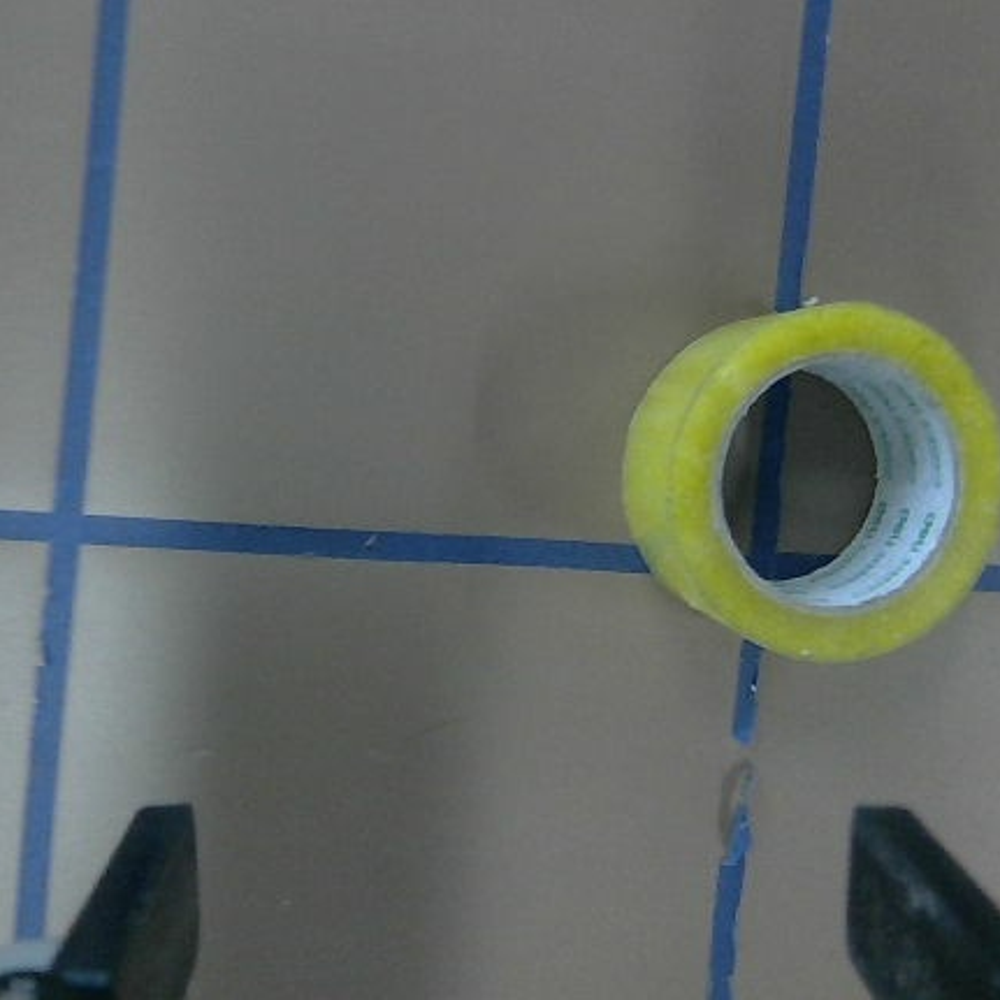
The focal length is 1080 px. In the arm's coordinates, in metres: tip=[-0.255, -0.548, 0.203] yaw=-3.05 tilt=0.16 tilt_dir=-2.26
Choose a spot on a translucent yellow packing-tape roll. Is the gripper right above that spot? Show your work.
Translucent yellow packing-tape roll: at (917, 558)
Spot straight below the gripper: (402, 615)
Offset right in the image ≈ 0.164 m
Offset up in the image ≈ 0.020 m
Image right, in the arm's axes = (cos(yaw), sin(yaw)) = (cos(-3.05), sin(-3.05)) = (-0.996, -0.091)
Image up, in the arm's axes = (-sin(yaw), cos(yaw)) = (0.091, -0.996)
Move = offset right · image right + offset up · image up = 0.164 · (-0.996, -0.091) + 0.020 · (0.091, -0.996) = (-0.162, -0.035) m
Target = tip + move = (-0.255, -0.548) + (-0.162, -0.035) = (-0.417, -0.583) m
Length of the move = √((-0.162)² + (-0.035)²) = 0.166 m
Lined up (within 0.02 m)? 0.166 ≥ 0.02, so no
